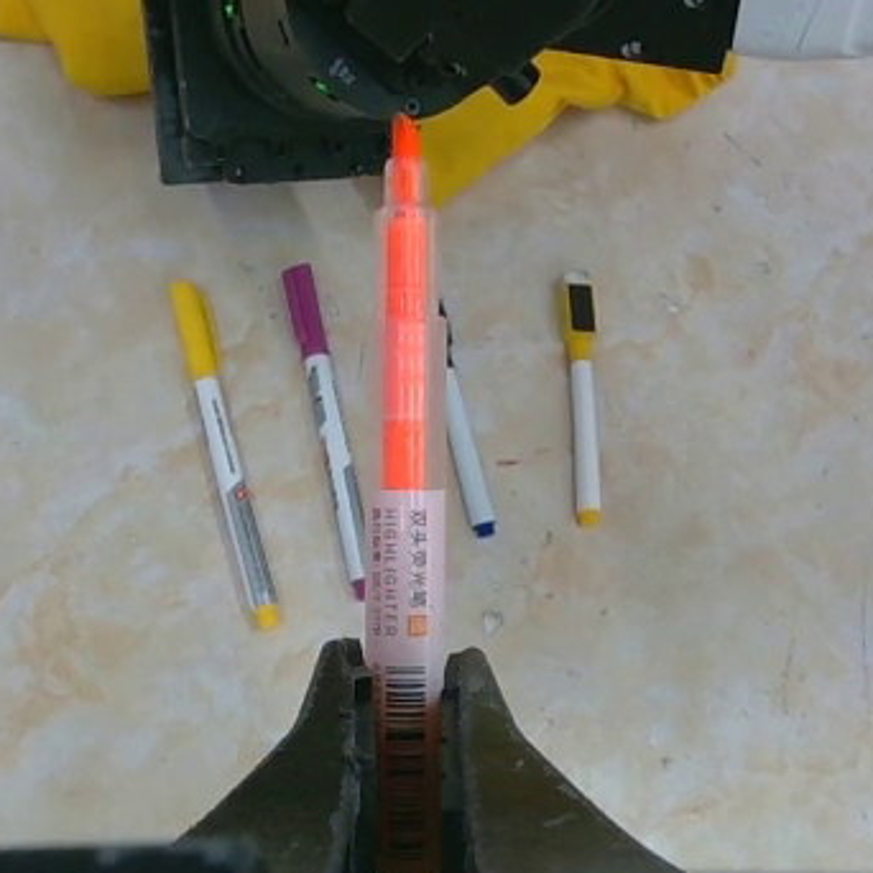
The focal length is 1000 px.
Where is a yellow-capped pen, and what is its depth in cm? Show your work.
Location: (192, 320)
Endpoints: (185, 282), (270, 626)
Span in the image = sqrt((270 - 185)^2 + (626 - 282)^2) = 354 px
Actual span ≈ 14.0 cm
Depth = focal length * actual span / span in the image = 1000 * 14.0 / 354 = 39.5 cm
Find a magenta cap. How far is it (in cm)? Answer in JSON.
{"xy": [302, 282], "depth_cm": 40.1}
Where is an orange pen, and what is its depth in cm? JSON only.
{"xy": [409, 506], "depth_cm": 12.0}
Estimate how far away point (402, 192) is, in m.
0.119
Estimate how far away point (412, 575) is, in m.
0.120
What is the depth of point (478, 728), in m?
0.108
